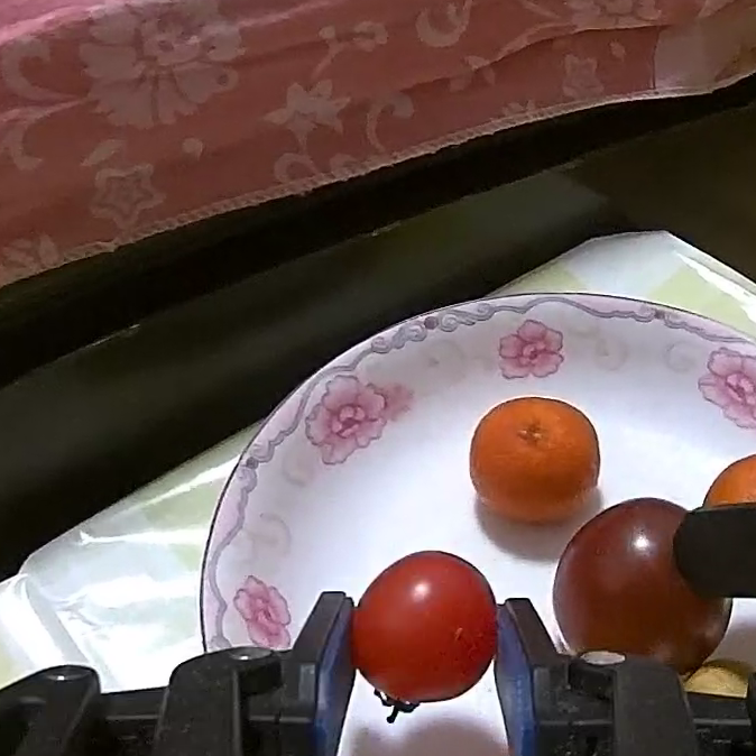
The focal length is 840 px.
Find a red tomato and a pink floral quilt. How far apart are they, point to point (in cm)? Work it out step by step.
Red tomato: at (424, 627), depth ≈ 14.2 cm
Pink floral quilt: at (88, 14), depth ≈ 18.0 cm
Gap in the image plane ≈ 16.3 cm
Depth gap = 18.0 - 14.2 = 3.8 cm
Straight-line distance = √(gap in the image plane² + depth gap²) = √(16.3² + 3.8²) = 16.7 cm
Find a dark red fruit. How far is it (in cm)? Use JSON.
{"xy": [629, 580], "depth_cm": 17.0}
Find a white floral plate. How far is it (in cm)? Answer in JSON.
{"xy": [312, 473], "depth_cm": 21.7}
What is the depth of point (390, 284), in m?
0.27
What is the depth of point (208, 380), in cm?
24.6
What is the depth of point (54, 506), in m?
0.23
